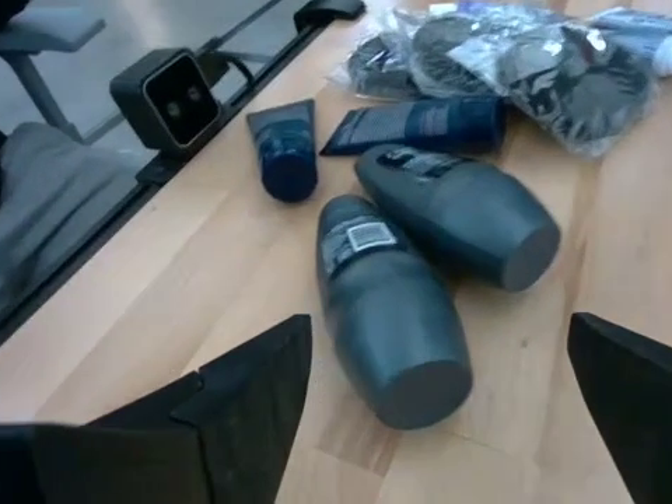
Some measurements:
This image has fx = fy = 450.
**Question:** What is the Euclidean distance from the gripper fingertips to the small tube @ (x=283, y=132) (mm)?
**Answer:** The gap is 170 millimetres.

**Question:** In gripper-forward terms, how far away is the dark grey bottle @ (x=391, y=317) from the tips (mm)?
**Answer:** Roughly 31 millimetres ahead of the tips.

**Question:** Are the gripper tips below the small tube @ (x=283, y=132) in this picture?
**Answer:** Yes.

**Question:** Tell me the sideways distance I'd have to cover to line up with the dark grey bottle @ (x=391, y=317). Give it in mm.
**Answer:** Estimate: 12 millimetres to the left.

